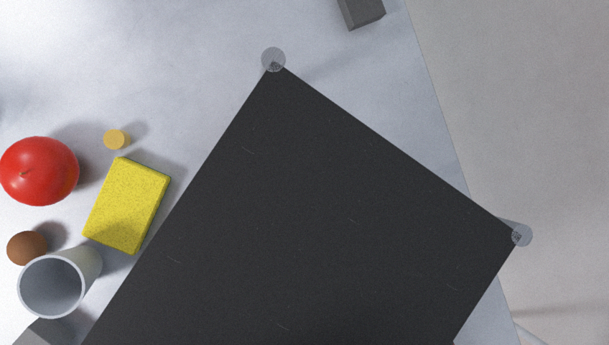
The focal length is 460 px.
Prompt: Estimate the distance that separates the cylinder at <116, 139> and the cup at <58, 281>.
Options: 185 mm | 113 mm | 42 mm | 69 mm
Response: 185 mm

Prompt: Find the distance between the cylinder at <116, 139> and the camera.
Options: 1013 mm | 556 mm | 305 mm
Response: 556 mm

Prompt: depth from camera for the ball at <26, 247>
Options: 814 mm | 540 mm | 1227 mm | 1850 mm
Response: 540 mm

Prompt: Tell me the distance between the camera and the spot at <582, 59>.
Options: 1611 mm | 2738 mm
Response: 1611 mm

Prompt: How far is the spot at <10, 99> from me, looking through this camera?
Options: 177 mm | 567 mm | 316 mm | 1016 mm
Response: 567 mm

